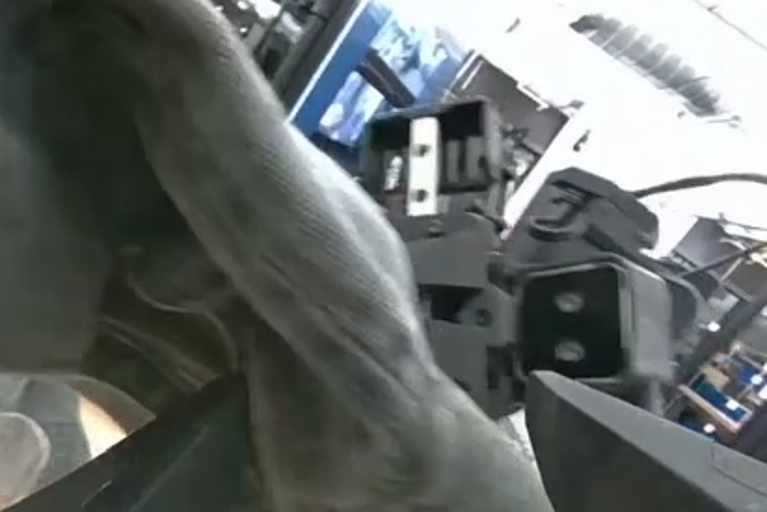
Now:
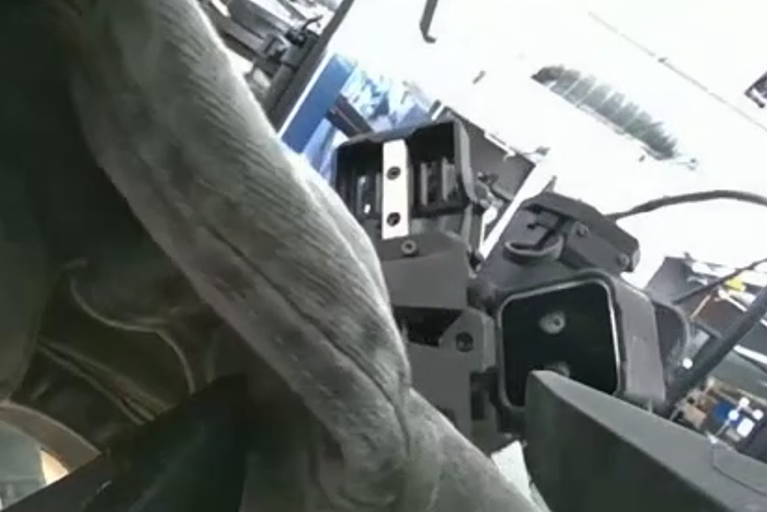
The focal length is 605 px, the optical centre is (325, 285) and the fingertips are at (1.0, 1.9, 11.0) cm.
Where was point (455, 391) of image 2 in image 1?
[471, 365]
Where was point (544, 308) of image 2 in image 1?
[560, 287]
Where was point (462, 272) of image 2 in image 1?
[484, 251]
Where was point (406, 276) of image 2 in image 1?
[431, 255]
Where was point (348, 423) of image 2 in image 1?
[378, 418]
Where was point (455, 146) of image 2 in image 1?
[483, 127]
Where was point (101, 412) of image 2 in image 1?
[151, 380]
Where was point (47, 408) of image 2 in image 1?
[105, 376]
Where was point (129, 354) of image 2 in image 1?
[177, 329]
